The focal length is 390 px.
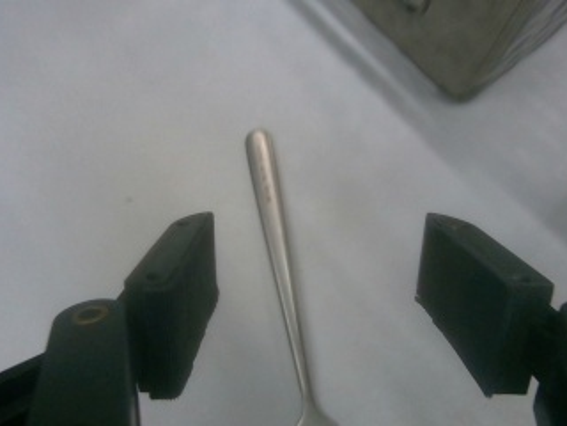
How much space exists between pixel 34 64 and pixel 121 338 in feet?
0.74

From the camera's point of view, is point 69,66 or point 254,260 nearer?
point 254,260

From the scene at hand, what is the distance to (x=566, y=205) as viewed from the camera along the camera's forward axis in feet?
0.55

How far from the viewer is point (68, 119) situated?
21.0cm

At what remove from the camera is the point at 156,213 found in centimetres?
19.2

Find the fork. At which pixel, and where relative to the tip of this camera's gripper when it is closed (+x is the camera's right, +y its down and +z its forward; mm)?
[277,258], offset (-12, 14, 64)

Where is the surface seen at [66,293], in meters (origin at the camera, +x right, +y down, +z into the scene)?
(-0.107, 0.040, 0.189)

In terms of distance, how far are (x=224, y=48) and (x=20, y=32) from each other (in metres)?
0.13

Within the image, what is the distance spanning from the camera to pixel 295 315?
0.17m

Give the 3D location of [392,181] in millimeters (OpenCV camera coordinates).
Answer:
(51, -14, 179)

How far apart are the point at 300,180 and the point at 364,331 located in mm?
74

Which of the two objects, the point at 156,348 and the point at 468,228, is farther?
the point at 468,228

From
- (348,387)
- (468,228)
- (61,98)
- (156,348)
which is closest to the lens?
(156,348)

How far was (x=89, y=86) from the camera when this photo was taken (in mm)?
213

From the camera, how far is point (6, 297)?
193 mm

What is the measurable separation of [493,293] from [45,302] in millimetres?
199

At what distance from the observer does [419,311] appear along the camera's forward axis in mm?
166

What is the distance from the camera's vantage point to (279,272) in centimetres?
17.5
